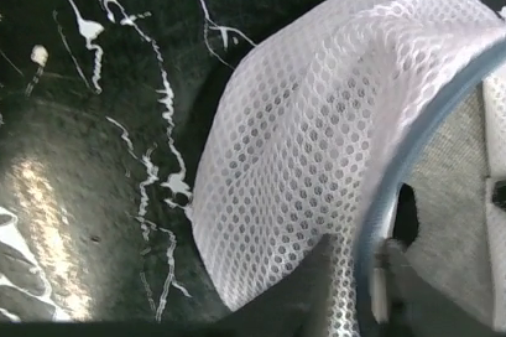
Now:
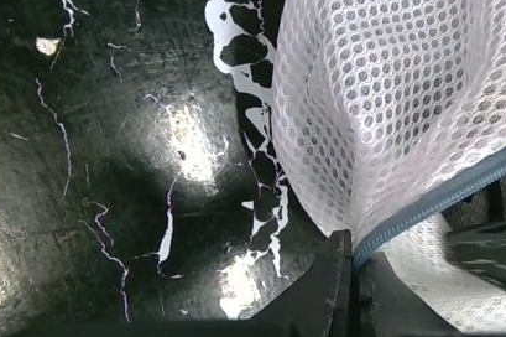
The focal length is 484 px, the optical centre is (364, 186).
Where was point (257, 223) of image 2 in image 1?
hidden
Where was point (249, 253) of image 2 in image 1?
hidden
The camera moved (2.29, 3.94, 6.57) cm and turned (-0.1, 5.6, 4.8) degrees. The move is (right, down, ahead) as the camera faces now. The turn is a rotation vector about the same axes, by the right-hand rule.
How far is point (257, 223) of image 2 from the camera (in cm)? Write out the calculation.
In image 1: hidden, so can't triangulate
Depth ≈ 18.8 cm
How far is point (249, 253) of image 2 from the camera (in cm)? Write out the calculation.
In image 1: hidden, so can't triangulate
Depth ≈ 18.8 cm
